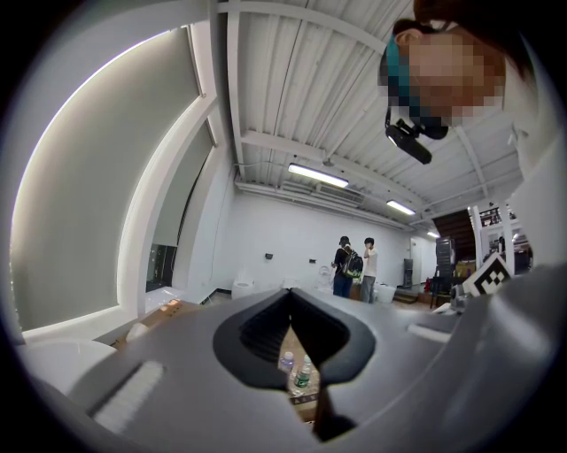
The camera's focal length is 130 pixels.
**Question:** How much distance separates the camera from the point at (321, 250), in m?
**Answer:** 3.24m

**Question:** How much distance separates the camera from the point at (245, 157), in m?
**Answer:** 2.34m

**Question:** How much distance separates the camera from the point at (189, 277), in m?
**Answer:** 1.35m

**Question:** How much distance separates the camera from the point at (312, 258), in m?
**Answer:** 3.16m

**Question:** How much distance separates the camera from the point at (196, 286), in m?
**Answer:** 1.55m

**Question:** How much distance separates the camera from the point at (312, 248), in m?
**Answer:** 3.21m

**Question:** What's the distance from my viewpoint to the point at (376, 293), in m?
**Answer:** 3.08m

